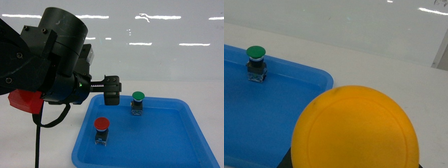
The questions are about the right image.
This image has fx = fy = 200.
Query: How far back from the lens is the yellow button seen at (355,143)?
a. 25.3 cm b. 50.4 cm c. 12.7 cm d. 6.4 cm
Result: d.
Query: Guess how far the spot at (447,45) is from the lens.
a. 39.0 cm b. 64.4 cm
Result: b.
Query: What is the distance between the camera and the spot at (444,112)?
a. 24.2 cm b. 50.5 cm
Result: b.
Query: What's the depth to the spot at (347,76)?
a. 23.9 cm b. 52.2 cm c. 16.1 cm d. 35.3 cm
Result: b.
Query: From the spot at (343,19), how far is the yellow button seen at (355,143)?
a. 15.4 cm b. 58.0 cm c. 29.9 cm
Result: b.
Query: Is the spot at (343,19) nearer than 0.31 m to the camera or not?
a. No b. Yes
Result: a.
